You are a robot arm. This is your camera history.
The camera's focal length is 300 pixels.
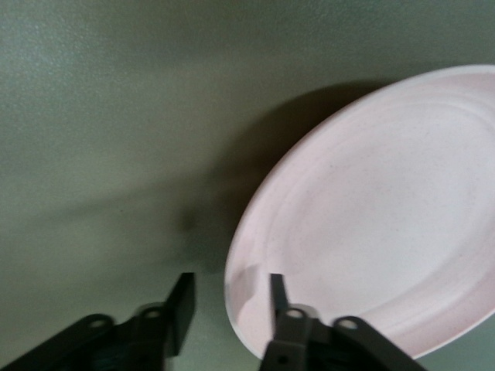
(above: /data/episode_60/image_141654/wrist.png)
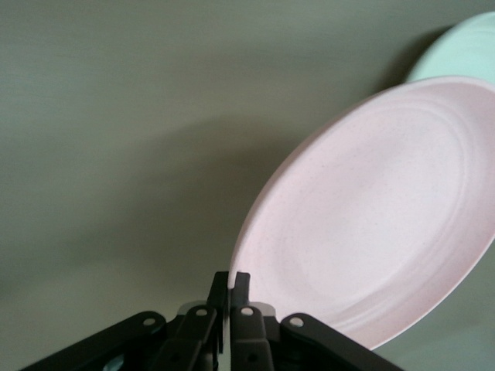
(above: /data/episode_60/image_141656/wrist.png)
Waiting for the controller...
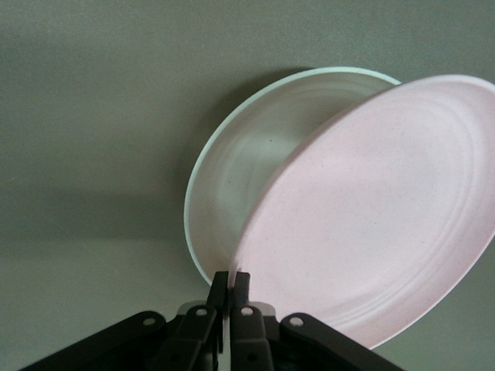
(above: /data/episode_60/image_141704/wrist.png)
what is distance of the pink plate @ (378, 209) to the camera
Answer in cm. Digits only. 17.6
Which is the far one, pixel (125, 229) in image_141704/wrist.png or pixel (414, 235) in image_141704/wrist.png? pixel (125, 229) in image_141704/wrist.png
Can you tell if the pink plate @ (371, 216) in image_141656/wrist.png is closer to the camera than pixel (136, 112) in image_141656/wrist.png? Yes.
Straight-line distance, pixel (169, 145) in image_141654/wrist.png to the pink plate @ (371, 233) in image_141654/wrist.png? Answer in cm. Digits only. 12.8
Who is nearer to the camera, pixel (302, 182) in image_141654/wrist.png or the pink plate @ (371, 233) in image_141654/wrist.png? pixel (302, 182) in image_141654/wrist.png
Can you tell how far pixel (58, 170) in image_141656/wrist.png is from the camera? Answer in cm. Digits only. 24.5
